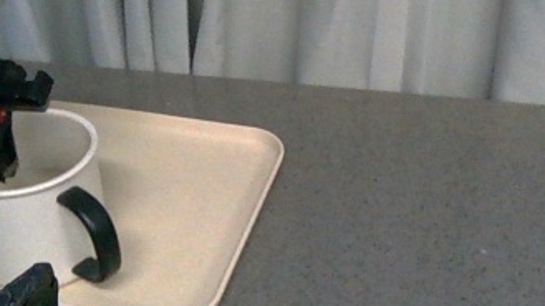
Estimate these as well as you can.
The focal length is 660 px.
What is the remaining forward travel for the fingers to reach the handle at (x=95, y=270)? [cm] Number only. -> 24.5
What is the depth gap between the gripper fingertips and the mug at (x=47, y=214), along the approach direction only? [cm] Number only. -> 24.9
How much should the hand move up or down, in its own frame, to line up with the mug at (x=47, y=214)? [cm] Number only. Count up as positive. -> -17.2
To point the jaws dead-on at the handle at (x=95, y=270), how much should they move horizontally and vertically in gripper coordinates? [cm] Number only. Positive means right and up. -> (-12.5, -21.3)
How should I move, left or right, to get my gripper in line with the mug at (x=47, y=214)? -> left
